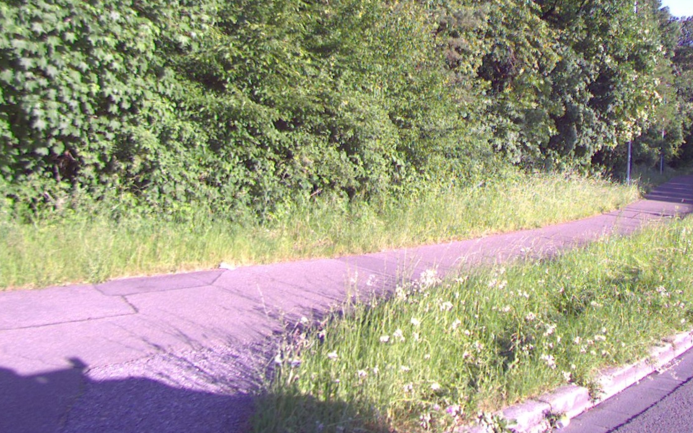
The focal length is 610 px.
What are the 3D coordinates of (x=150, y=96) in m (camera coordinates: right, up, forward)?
(-2.87, 1.70, 9.20)

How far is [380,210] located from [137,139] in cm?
456

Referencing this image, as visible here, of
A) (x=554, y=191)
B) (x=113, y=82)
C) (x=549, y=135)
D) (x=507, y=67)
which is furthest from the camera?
(x=507, y=67)

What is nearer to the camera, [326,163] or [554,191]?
[326,163]

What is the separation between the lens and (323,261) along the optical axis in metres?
8.08

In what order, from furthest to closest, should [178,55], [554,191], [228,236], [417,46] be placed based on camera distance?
1. [554,191]
2. [417,46]
3. [178,55]
4. [228,236]

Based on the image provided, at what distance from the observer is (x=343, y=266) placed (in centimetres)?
789

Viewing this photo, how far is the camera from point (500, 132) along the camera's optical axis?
18042 millimetres

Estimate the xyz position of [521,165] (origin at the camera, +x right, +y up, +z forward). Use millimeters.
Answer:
(4764, 1346, 16391)

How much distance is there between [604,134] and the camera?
22.0 metres

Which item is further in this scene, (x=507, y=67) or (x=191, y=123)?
(x=507, y=67)

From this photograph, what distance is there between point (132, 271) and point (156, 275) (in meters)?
0.35

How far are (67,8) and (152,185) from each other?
8.28 ft

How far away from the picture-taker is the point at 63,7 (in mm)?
7398

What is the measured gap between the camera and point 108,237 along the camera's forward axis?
7.38 meters

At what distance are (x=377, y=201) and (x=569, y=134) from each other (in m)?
11.9

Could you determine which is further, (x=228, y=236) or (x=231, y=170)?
(x=231, y=170)

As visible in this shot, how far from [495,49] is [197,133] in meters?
12.4

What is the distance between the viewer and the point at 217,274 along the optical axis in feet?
23.5

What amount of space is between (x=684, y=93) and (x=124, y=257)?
76129mm

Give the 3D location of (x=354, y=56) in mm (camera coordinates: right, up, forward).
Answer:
(163, 2946, 11606)

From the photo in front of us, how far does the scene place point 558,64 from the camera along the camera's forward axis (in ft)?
67.0

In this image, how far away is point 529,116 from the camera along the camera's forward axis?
60.5 ft
